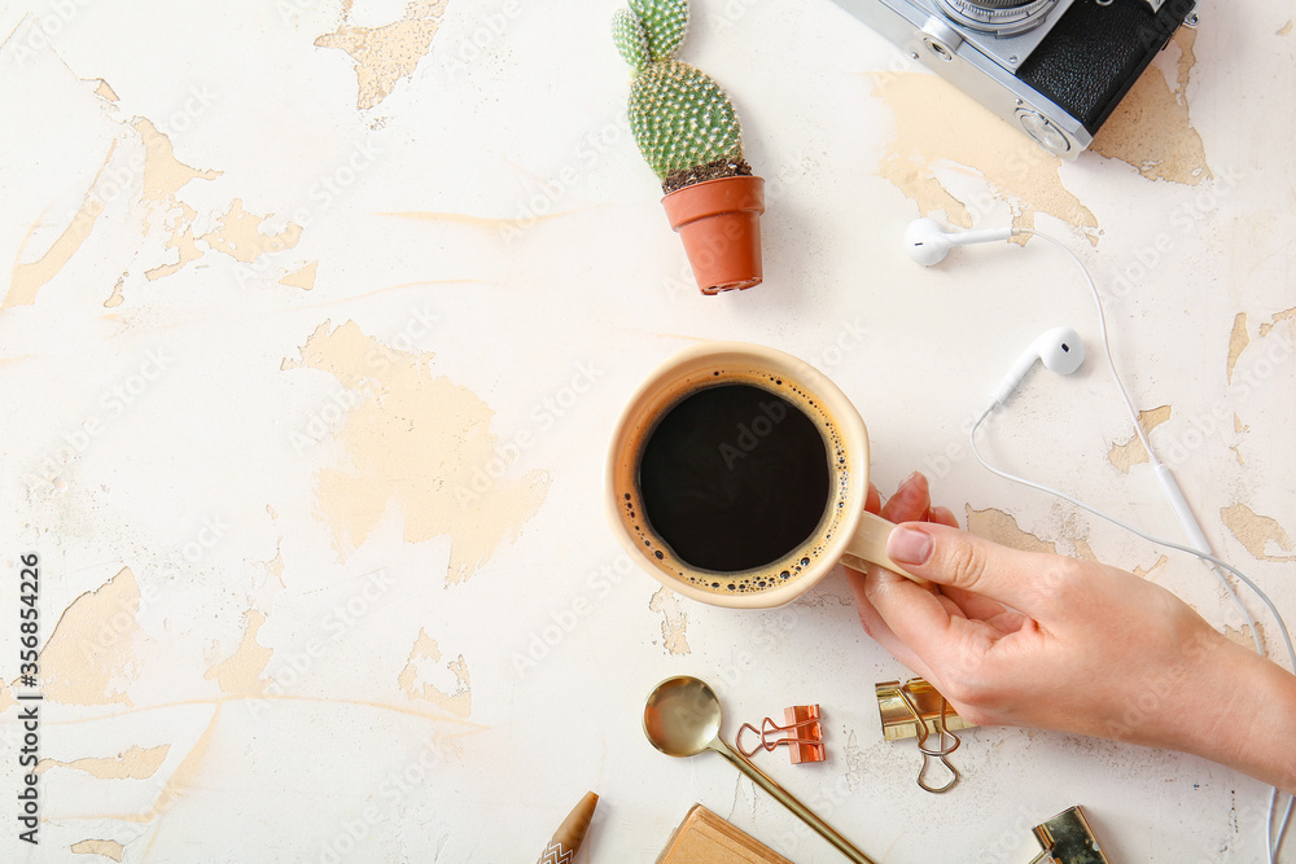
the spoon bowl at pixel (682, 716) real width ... 3 cm
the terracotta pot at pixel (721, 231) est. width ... 4 cm
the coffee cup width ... 9 cm
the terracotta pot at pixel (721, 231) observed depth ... 35 cm
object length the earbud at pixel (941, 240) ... 4 cm
